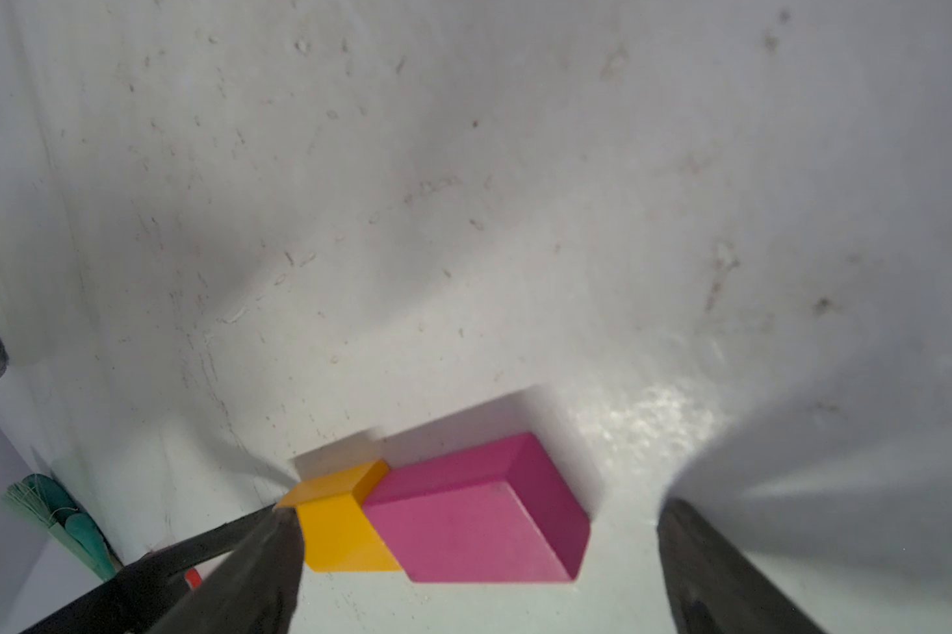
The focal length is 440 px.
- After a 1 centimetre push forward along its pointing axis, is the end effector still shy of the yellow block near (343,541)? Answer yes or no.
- Yes
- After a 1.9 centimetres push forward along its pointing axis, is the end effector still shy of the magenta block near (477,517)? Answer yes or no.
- No
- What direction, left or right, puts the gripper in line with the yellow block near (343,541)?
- Left
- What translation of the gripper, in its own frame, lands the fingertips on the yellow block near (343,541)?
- Left by 4.4 centimetres, down by 4.7 centimetres, forward by 2.9 centimetres
